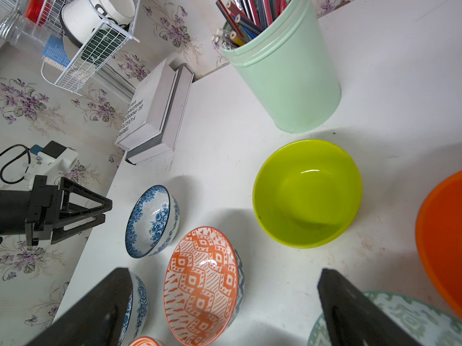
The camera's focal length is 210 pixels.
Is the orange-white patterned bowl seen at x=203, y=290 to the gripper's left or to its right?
Left.

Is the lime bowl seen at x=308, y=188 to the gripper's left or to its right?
Right.

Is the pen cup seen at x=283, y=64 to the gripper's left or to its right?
Right.

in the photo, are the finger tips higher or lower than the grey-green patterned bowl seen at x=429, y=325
Higher.

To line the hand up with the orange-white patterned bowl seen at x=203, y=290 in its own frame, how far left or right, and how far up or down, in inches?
Left by 1.0 in, down by 7.2 in.

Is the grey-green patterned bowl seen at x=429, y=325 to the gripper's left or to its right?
Right.

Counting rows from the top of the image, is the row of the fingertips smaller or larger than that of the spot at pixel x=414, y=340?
Smaller.

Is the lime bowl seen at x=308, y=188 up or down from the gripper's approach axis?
Down.

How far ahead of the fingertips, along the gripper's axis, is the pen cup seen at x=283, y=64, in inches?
Roughly 7.1 in.

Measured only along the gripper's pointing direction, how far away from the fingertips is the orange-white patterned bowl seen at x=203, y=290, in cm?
Roughly 11.6 cm.

